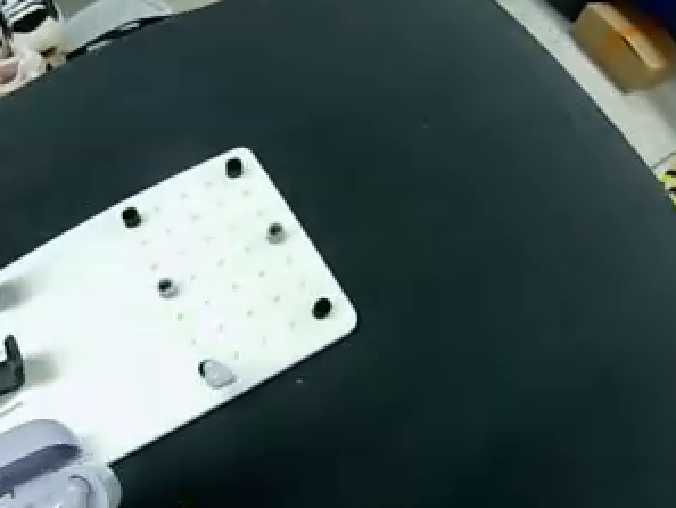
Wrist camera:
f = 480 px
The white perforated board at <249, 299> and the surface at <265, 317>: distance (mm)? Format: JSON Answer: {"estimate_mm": 16}
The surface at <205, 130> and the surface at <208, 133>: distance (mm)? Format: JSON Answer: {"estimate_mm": 3}
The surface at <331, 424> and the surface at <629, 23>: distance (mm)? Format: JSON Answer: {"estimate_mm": 2253}
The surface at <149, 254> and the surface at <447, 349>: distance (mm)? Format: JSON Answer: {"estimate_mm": 213}
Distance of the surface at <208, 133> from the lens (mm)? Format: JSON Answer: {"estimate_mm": 363}
